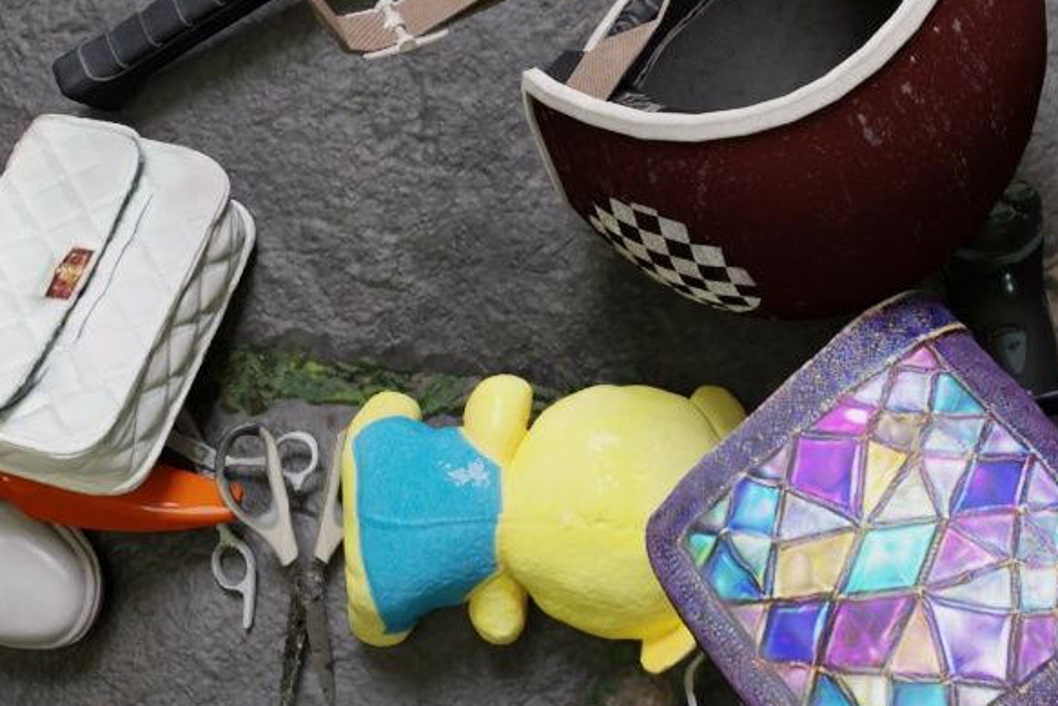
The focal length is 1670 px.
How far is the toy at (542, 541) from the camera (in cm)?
84.7
